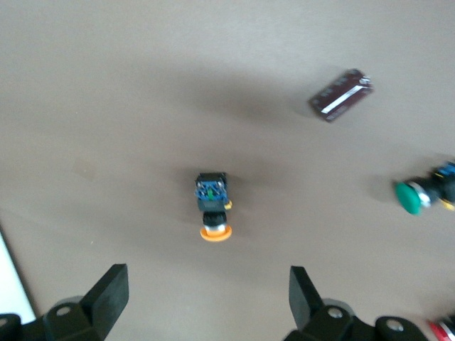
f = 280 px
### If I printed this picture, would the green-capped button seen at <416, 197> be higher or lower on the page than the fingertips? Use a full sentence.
In the picture, the green-capped button seen at <416, 197> appears higher than the fingertips.

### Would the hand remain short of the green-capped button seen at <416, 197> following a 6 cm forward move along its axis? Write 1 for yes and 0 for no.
1

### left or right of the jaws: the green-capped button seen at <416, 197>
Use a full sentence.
Relative to my fingers, the green-capped button seen at <416, 197> is on my right.

